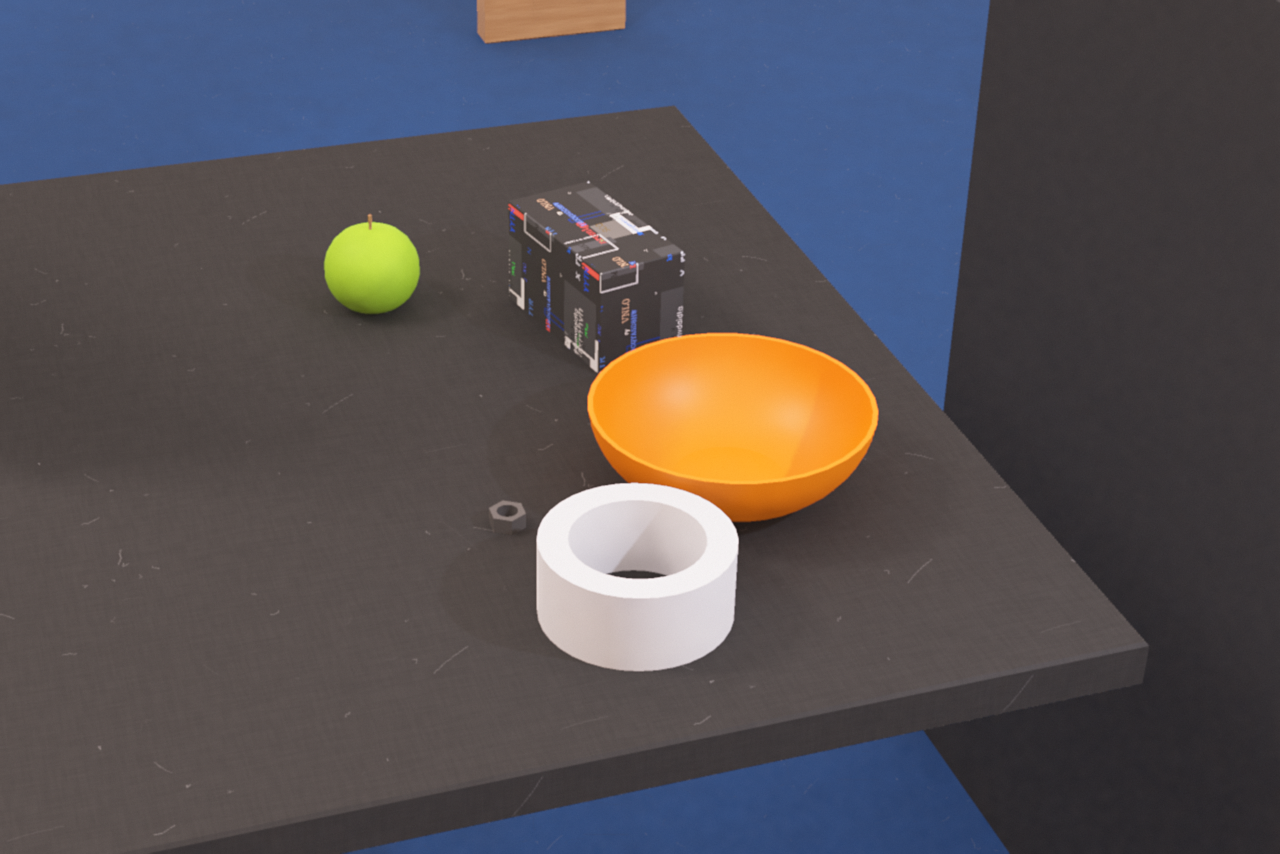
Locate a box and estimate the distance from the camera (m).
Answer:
(593,273), 1.409 m

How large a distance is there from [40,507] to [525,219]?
1.236ft

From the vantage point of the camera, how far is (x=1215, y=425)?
164.4cm

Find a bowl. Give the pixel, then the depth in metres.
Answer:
(733, 421), 1.375 metres

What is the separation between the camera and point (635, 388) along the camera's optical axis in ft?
4.459

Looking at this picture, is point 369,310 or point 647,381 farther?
point 369,310

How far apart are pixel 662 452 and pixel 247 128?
227.0 centimetres

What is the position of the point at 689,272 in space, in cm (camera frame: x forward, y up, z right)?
(156.6, 11.0, 3.5)

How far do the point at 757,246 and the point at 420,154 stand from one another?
0.295 meters

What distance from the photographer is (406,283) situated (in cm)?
148.0

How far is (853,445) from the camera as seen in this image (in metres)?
1.319

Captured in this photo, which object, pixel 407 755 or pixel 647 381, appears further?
pixel 647 381

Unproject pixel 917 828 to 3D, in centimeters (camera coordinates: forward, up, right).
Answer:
(213.2, -38.8, 26.8)

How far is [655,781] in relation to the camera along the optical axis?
1138mm

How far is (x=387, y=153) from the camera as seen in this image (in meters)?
1.723

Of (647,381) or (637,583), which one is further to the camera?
(647,381)

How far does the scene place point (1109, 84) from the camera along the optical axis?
1.714 meters

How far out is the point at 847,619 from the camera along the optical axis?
1.221m

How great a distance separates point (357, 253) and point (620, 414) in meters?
0.239
